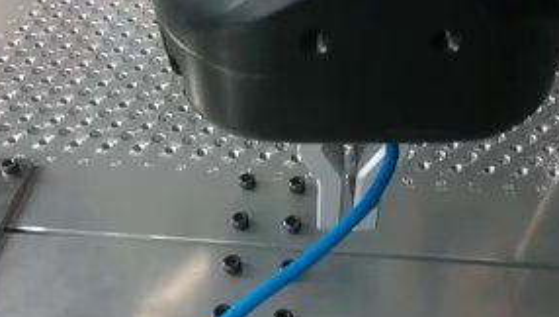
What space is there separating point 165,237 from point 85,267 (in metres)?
0.044

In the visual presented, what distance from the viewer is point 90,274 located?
12.32 inches

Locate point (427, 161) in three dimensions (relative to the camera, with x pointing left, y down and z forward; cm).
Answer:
(-9.3, 0.2, 37.0)

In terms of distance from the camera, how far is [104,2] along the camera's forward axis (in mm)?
497

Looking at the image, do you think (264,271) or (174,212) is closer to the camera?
(264,271)

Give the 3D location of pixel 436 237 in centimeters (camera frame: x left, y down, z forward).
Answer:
(-8.8, 4.4, 32.8)

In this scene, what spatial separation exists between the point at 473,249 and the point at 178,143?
19.1cm

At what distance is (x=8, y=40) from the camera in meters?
0.461

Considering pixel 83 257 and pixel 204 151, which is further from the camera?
pixel 204 151

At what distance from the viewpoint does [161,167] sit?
36.8cm

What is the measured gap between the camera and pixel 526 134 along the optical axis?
38.6cm

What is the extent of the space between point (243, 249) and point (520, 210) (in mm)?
163

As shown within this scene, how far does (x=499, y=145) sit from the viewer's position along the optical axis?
37.8cm

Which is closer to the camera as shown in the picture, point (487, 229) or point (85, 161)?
point (487, 229)

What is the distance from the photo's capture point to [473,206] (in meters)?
0.344

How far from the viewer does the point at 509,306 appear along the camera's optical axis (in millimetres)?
297

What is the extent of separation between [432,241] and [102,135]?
0.217 metres

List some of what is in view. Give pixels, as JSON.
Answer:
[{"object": "blue cable", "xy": [298, 269]}]
